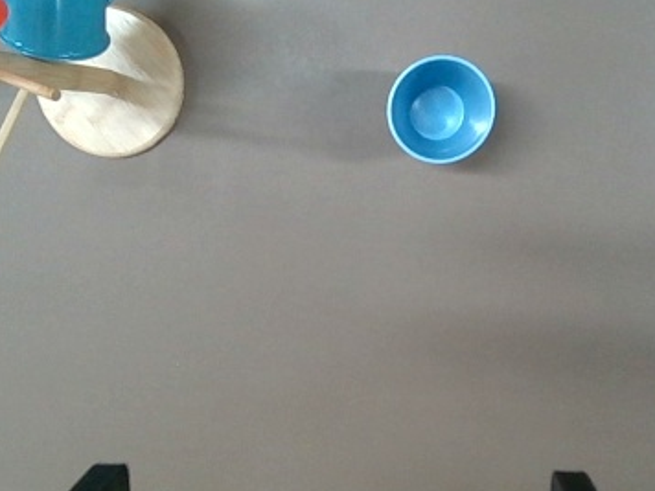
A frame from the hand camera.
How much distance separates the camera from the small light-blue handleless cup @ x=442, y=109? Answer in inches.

24.0

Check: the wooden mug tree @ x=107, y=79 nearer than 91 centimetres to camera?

Yes

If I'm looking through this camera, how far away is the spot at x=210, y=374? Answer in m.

0.689

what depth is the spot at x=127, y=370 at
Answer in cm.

69.8

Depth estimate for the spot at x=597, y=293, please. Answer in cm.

63.2

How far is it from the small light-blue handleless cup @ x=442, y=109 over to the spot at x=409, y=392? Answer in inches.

10.4

